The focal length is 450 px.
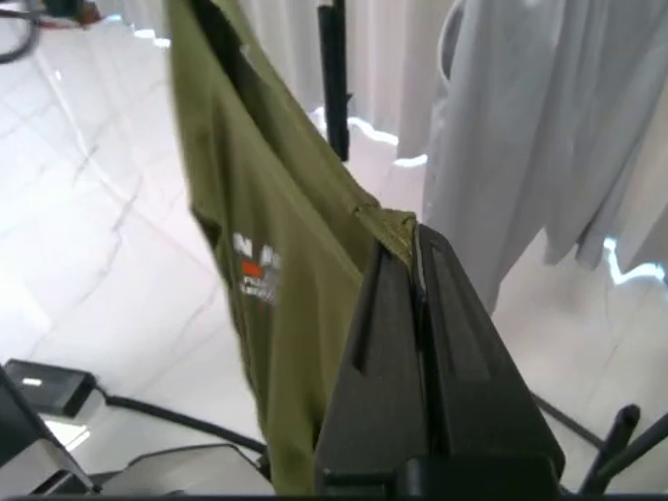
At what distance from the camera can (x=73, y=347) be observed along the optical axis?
1.201 m

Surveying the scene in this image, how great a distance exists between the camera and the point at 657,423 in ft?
2.247

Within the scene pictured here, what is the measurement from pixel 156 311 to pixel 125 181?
2.087 feet

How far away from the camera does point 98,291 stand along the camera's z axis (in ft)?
4.349

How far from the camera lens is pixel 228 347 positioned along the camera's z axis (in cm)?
116.3

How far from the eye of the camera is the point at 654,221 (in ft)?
3.610

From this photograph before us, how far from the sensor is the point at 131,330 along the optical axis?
122.3 cm

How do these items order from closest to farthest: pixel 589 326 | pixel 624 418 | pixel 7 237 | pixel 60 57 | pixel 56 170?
pixel 624 418 < pixel 589 326 < pixel 7 237 < pixel 56 170 < pixel 60 57

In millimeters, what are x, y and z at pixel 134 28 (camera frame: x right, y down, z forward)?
(-1119, -1252, 2638)

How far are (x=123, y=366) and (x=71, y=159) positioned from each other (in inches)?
40.35

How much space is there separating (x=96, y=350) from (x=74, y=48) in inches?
79.81

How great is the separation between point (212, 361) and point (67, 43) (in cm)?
227.1

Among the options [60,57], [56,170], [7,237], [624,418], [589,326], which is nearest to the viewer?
[624,418]

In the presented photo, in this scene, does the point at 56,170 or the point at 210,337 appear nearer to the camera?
the point at 210,337

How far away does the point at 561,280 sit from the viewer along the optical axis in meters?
1.242

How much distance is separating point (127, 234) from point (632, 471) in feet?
4.889

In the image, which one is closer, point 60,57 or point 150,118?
point 150,118

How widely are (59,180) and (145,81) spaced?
75.3cm

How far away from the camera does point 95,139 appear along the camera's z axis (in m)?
1.882

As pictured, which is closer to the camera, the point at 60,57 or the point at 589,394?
the point at 589,394

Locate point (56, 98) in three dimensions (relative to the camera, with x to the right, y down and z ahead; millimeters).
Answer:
(-1249, -689, 2142)

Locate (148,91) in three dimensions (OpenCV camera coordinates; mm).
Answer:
(-842, -728, 2137)

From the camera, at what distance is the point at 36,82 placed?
7.368 feet
